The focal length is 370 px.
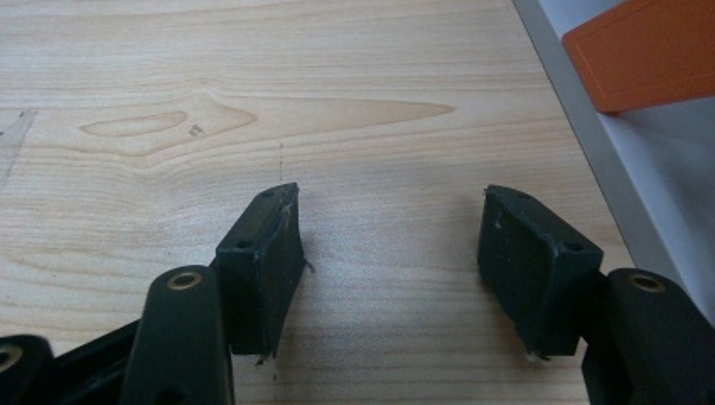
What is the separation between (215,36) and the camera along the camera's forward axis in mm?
155

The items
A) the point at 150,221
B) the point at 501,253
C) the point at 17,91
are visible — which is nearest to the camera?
the point at 501,253

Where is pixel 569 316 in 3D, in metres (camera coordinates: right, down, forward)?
(0.041, 0.022, 0.070)

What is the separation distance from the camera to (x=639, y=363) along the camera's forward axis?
5.1 centimetres

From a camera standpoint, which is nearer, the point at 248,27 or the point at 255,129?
the point at 255,129

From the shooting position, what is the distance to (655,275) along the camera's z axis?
0.07m

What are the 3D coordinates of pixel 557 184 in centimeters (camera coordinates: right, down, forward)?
(6.6, -0.6, 12.1)

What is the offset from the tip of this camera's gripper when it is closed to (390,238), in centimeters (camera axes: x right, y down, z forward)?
(0.0, 0.3, -0.2)

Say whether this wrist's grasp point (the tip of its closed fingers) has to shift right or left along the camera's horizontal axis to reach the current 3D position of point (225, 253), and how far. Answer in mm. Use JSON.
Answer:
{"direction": "left", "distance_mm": 34}

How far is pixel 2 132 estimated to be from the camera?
12.9cm

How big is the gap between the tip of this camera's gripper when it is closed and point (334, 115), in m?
0.05

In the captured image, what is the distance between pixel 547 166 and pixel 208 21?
15.1cm

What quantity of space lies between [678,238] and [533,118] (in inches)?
2.29

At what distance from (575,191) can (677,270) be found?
0.03 metres

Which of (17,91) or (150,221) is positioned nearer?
(150,221)

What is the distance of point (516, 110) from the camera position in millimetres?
136

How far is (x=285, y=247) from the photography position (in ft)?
0.27

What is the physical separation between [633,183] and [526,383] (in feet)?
0.22

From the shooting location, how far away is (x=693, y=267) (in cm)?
9.6

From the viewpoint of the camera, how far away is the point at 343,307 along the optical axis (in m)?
0.10

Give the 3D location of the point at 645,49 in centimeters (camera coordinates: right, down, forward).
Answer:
(8.0, -4.3, 10.2)

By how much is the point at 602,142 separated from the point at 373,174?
0.08 m

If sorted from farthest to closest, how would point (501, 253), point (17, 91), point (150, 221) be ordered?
point (17, 91), point (150, 221), point (501, 253)

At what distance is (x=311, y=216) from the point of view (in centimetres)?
11.4

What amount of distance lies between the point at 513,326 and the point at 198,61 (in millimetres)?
148

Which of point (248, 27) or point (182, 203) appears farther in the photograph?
point (248, 27)

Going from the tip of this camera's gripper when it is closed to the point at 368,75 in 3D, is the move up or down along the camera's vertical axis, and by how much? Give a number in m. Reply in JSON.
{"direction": "up", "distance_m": 0.058}
